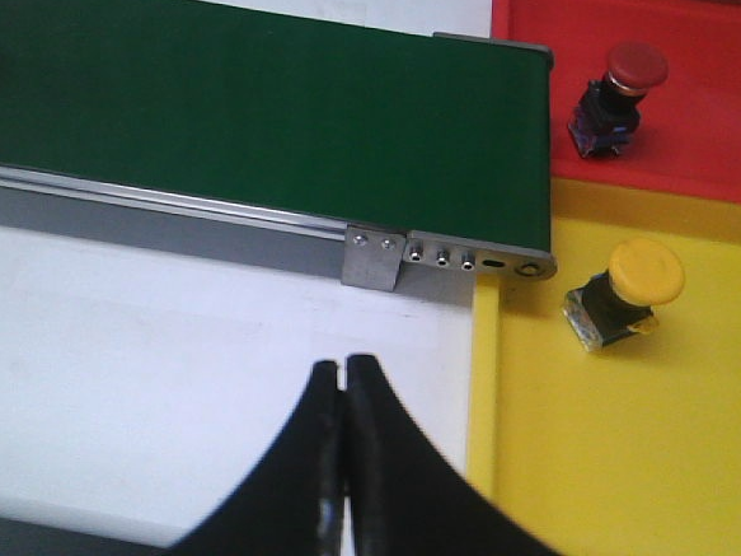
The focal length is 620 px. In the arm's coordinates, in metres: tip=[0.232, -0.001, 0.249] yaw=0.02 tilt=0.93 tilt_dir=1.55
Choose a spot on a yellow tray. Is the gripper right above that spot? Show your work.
Yellow tray: pixel (614, 451)
Where the gripper would land: (332, 555)
Offset right in the image: about 0.156 m
Offset up in the image: about 0.051 m
Image right, in the arm's axes = (cos(yaw), sin(yaw)) = (cos(0.02), sin(0.02)) = (1.000, 0.020)
Image up, in the arm's axes = (-sin(yaw), cos(yaw)) = (-0.020, 1.000)
Move = offset right * image right + offset up * image up = 0.156 * (1.000, 0.020) + 0.051 * (-0.020, 1.000) = (0.155, 0.054) m
Target = tip + move = (0.232, -0.001) + (0.155, 0.054) = (0.387, 0.053) m
Distance to move = sqrt(0.155^2 + 0.054^2) = 0.164 m
Lined up (within 0.02 m)? 0.164 >= 0.02, so no
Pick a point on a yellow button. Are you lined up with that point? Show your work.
Yellow button: pixel (645, 270)
Where the gripper would land: (332, 555)
Offset right in the image: about 0.160 m
Offset up in the image: about 0.123 m
Image right, in the arm's axes = (cos(yaw), sin(yaw)) = (cos(0.02), sin(0.02)) = (1.000, 0.020)
Image up, in the arm's axes = (-sin(yaw), cos(yaw)) = (-0.020, 1.000)
Move = offset right * image right + offset up * image up = 0.160 * (1.000, 0.020) + 0.123 * (-0.020, 1.000) = (0.158, 0.126) m
Target = tip + move = (0.232, -0.001) + (0.158, 0.126) = (0.390, 0.125) m
Distance to move = sqrt(0.158^2 + 0.126^2) = 0.202 m
Lined up (within 0.02 m)? 0.202 >= 0.02, so no
